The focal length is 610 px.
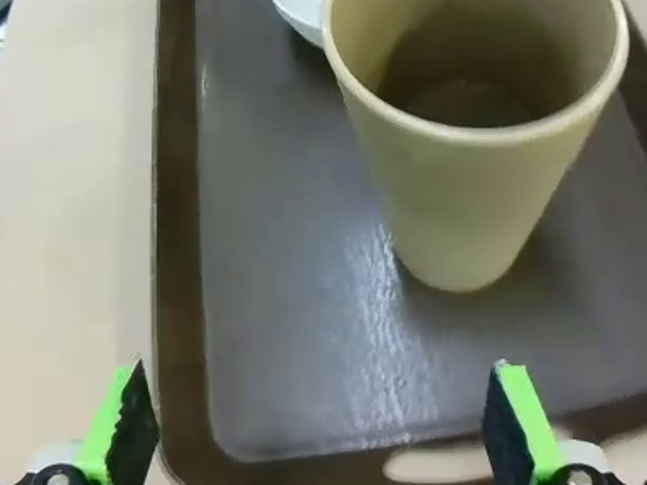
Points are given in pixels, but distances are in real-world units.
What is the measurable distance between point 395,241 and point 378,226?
3.6 cm

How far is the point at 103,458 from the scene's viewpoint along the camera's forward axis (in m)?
0.10

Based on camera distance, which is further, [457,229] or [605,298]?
[605,298]

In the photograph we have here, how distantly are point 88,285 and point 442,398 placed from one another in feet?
0.67

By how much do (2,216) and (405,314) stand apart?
265mm

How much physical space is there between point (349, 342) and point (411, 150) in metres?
0.15

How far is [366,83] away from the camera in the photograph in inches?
8.43

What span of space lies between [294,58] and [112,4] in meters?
0.17

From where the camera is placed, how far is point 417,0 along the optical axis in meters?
0.20

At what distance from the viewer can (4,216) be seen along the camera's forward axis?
1.192 feet

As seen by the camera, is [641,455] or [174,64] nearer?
[641,455]

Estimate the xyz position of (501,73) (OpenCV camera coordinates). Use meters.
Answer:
(0.073, -0.069, 0.237)

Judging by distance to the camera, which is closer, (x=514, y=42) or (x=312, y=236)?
(x=514, y=42)

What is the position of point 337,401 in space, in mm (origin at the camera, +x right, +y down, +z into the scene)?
(7, 75, 283)

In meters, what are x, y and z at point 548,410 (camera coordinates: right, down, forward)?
(0.104, 0.079, 0.264)

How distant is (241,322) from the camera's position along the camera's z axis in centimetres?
30.6

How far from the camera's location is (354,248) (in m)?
0.31

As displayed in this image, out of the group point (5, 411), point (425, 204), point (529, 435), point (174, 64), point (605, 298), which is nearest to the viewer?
point (529, 435)

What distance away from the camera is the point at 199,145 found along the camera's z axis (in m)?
0.35

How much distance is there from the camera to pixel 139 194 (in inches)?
13.77

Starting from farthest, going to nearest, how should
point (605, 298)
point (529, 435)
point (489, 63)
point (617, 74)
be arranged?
point (605, 298)
point (489, 63)
point (617, 74)
point (529, 435)

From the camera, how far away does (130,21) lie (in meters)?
0.41

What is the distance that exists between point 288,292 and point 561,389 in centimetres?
14.2
